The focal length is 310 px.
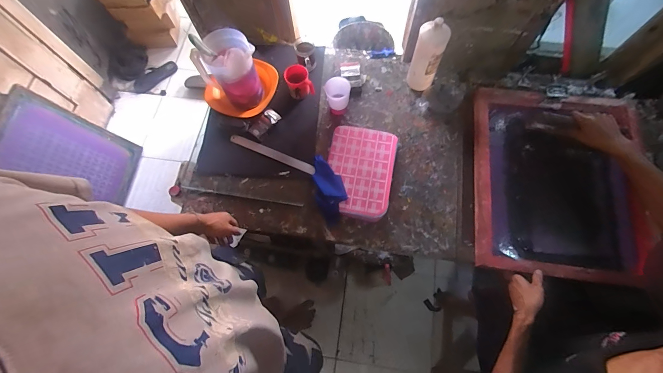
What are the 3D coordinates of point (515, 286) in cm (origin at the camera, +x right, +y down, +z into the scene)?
(46.7, 25.5, 79.1)

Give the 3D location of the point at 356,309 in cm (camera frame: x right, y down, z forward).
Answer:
(11.5, 57.2, 144.9)

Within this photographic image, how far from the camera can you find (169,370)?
0.214 m

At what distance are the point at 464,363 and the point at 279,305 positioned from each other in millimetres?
853

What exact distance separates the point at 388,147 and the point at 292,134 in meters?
0.315

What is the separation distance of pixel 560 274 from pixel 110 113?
2.450 meters

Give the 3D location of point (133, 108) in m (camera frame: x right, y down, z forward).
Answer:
(-1.293, -0.508, 2.037)

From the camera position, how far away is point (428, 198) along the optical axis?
0.934 metres

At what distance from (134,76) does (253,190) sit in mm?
1754

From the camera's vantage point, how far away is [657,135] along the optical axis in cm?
100.6

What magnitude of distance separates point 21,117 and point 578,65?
7.796 feet

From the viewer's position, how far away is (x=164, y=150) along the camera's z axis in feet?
6.137

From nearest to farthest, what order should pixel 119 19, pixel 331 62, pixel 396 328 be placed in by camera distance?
pixel 331 62, pixel 396 328, pixel 119 19

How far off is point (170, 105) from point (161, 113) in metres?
0.076

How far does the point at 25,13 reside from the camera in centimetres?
151.8

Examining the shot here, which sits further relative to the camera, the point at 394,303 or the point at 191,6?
the point at 394,303

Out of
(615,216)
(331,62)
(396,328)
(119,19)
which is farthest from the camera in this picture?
(119,19)

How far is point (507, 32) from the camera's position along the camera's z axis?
101.7 cm

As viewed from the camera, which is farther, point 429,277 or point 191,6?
point 429,277

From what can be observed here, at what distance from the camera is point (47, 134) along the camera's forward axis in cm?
150.6

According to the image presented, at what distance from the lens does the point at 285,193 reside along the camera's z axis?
95.0 cm

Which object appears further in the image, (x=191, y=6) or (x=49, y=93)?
(x=49, y=93)

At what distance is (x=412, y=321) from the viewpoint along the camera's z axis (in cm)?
147.8
